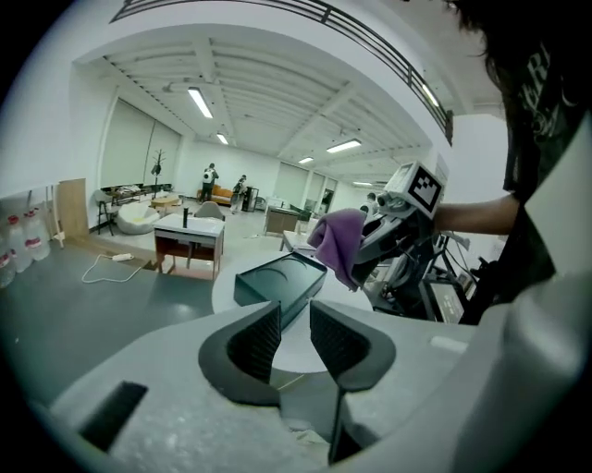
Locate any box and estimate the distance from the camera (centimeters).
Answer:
(277, 288), 30.3 cm
